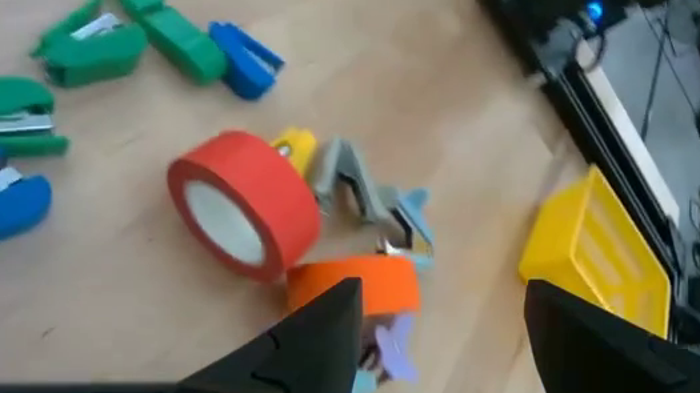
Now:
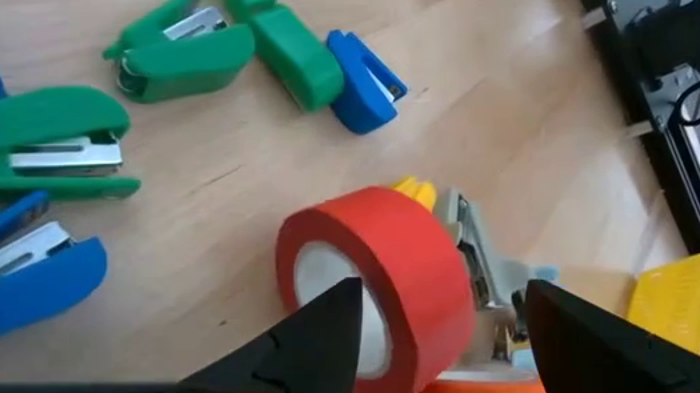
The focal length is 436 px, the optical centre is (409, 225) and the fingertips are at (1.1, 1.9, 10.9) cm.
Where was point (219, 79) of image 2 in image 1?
[121, 66]
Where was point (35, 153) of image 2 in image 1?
out of view
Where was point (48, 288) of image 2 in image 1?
[11, 207]
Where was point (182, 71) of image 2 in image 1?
[90, 62]
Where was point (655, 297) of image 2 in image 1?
[548, 219]
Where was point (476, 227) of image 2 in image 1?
[355, 163]
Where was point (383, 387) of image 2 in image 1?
[266, 271]
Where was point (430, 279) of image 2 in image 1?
[283, 199]
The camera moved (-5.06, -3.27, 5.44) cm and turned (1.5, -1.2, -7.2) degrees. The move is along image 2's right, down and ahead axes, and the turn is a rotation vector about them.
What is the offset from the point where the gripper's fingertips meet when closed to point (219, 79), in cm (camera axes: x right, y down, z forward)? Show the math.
Same point in image 1: (121, 66)
Lens distortion: small
With the camera's turn undone = (121, 66) rotated by (-1.5, 1.2, 7.2) degrees = (158, 47)
Shift in x = 158 - 219 = -61 px
Pixels from centre = 158 - 409 = -251 px
Depth = (focal length * move right - pixels from centre * move ahead) / shift = (436 * (-5.06) - (-251) * 5.44) / (-61) = (-2206.16 - (-1365.44)) / (-61) = -840.72 / (-61) = 13.8 cm
Right of the camera = (x - centre x) * depth / focal length = (219 - 409) * 13.8 / 436 = -6.0 cm
Down from the camera = (y - centre y) * depth / focal length = (79 - 225) * 13.8 / 436 = -4.6 cm
From the fingertips = (right, down, depth) - fingertips = (-6.0, -4.6, 13.8) - (1.1, 1.9, 10.9) = (-7.1, -6.5, 2.9) cm
Between the fingers? no
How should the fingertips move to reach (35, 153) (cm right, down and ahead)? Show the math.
Same point in image 1: out of view, so can't triangulate
Depth by eye: about 9.7 cm
Right of the camera: about -8.5 cm
Down from the camera: about -1.6 cm
From the fingertips = (right, down, depth) - fingertips = (-8.5, -1.6, 9.7) - (1.1, 1.9, 10.9) = (-9.6, -3.5, -1.2) cm
Between the fingers? no
